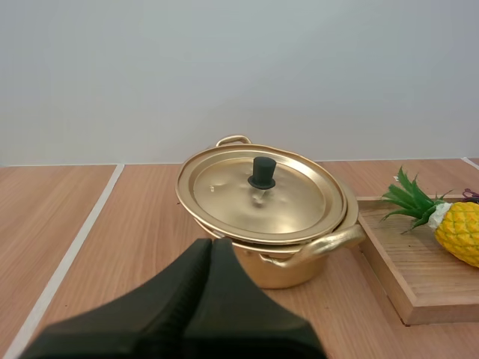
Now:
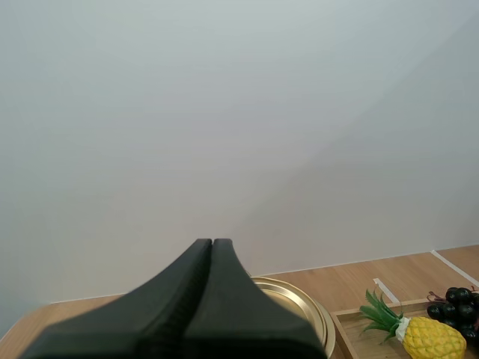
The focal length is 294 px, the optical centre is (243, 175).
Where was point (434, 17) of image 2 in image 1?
out of view
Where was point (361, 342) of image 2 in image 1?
[379, 230]
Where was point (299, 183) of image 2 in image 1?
[325, 42]
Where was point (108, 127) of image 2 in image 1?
out of view
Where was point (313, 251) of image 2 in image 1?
[326, 139]
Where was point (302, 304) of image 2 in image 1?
[316, 177]
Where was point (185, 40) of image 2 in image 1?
out of view
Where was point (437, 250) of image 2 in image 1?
[469, 158]
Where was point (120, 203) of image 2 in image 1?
[89, 40]
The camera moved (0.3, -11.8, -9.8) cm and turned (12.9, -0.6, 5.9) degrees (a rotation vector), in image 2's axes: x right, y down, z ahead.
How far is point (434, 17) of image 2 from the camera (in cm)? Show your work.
In image 1: out of view, so can't triangulate
Estimated depth ~ 47.7 cm
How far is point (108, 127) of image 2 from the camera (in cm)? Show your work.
In image 1: out of view, so can't triangulate
Estimated depth ~ 46.8 cm
